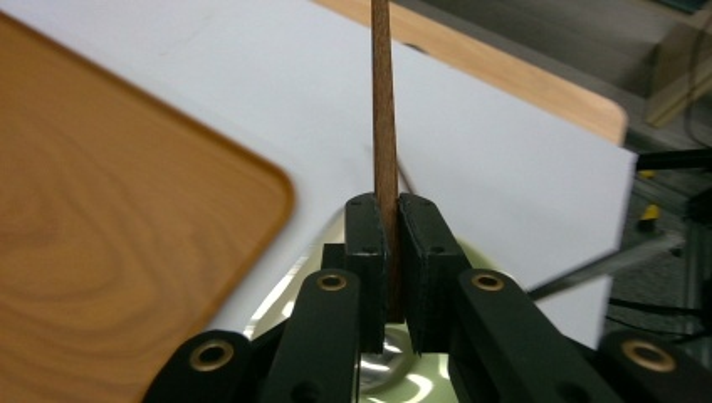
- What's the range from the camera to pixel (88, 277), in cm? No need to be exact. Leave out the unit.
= 23
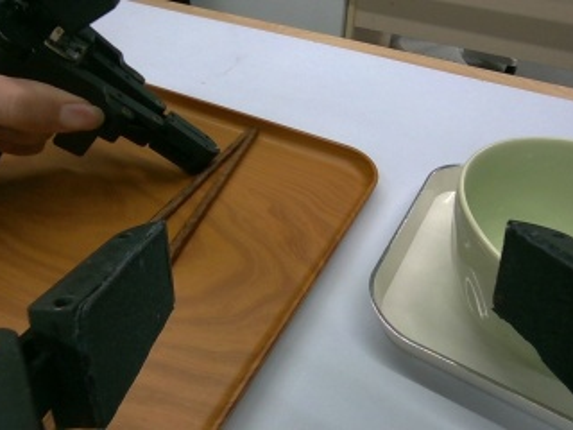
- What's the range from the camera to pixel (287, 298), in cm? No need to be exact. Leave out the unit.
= 19
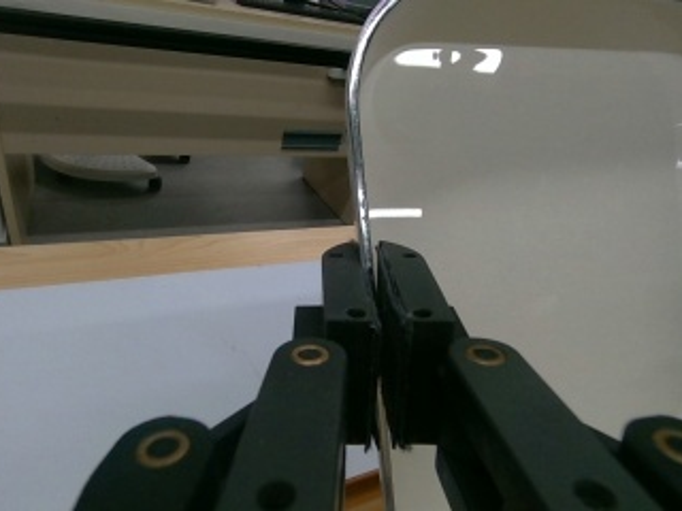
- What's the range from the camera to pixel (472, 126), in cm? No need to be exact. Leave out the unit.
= 18
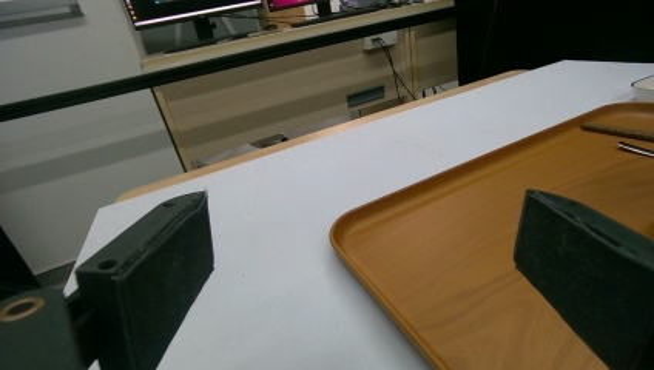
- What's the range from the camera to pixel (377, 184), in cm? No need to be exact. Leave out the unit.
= 32
